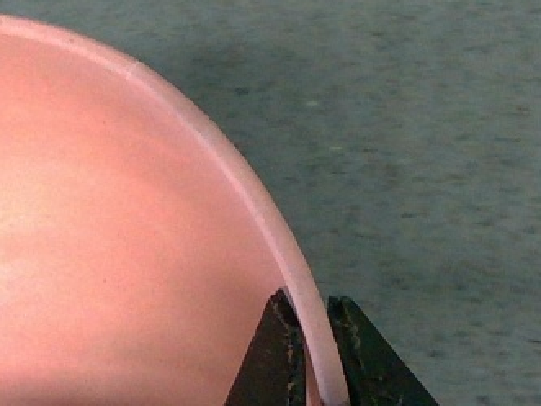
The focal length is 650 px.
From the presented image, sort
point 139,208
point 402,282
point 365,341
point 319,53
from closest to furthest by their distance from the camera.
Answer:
point 365,341, point 139,208, point 402,282, point 319,53

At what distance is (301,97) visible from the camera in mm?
263

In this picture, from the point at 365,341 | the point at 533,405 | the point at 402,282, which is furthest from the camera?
the point at 402,282

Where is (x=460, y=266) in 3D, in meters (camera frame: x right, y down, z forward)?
(0.064, 0.021, 0.226)

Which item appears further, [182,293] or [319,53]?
[319,53]

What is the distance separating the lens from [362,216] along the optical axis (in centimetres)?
23.9

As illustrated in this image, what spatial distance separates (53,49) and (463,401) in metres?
0.17

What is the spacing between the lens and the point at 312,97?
262 mm

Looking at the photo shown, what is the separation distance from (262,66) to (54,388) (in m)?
0.17

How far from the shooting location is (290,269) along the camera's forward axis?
0.09 meters

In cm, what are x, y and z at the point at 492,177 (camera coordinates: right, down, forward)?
(7.9, -0.9, 23.7)

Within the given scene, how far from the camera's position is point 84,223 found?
13.8cm

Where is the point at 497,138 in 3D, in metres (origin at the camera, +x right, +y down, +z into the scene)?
(0.083, -0.024, 0.242)

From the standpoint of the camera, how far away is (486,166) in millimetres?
239

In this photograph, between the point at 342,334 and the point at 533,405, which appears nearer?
the point at 342,334

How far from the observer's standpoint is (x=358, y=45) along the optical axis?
268mm

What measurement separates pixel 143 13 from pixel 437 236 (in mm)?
167

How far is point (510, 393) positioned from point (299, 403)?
6.09 inches

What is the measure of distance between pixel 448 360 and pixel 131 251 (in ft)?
0.41

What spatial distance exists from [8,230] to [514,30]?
0.21m

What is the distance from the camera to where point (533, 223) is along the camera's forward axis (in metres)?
0.23

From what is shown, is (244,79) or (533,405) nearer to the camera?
(533,405)

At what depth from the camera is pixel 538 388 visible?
20.8cm
